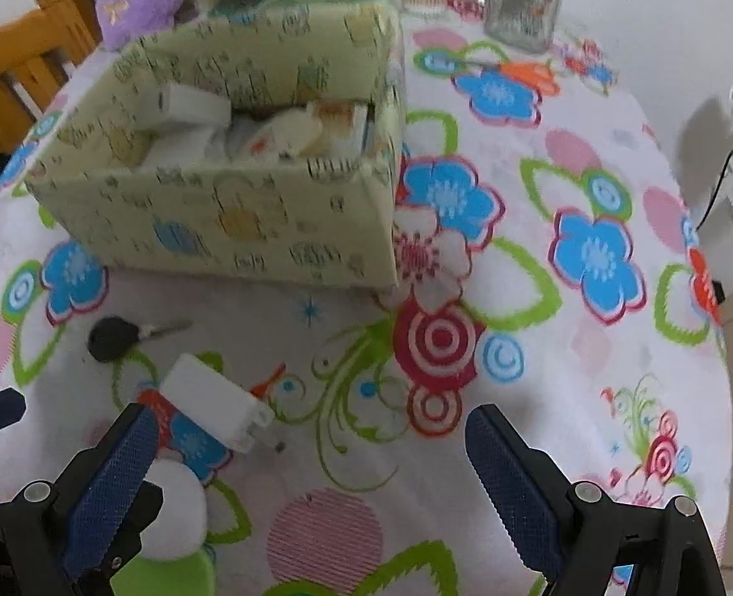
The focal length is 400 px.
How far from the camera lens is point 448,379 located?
8.06 inches

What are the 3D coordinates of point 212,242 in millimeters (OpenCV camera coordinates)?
(-75, -27, 182)

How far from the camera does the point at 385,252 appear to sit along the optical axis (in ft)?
0.576

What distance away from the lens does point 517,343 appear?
21.2cm

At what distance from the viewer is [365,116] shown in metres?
0.252

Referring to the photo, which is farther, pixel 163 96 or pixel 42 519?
pixel 163 96

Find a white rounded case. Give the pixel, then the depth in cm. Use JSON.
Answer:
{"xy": [180, 508], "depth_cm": 15.3}

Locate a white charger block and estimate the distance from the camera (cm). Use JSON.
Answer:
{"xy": [214, 402], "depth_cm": 16.3}

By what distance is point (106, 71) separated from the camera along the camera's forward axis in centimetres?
19.2

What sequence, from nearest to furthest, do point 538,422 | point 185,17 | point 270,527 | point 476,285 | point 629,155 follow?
point 270,527 → point 538,422 → point 476,285 → point 629,155 → point 185,17

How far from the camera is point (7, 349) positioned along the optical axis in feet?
0.686

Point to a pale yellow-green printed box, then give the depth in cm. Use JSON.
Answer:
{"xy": [223, 218], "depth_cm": 16.2}

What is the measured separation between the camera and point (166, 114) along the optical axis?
0.212m

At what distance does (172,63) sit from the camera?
0.763ft

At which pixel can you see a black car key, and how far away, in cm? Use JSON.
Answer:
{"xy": [115, 338], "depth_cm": 21.0}

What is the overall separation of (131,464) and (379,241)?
127mm

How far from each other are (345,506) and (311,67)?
0.270 meters

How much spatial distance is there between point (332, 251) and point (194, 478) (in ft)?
0.426

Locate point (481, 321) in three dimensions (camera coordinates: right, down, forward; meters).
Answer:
(0.065, 0.013, 0.218)

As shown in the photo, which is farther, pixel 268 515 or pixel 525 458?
pixel 268 515

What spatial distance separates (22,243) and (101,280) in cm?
12.4
